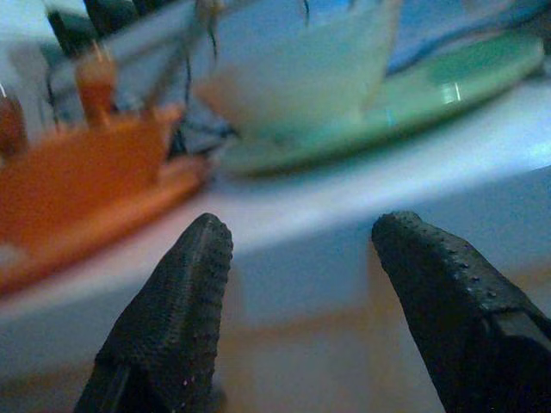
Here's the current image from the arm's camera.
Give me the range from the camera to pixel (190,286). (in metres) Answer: ~0.070 metres
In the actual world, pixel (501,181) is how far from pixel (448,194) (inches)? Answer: ~0.6 inches
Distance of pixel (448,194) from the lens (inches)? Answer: ~4.4 inches
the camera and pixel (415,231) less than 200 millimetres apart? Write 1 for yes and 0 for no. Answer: 1
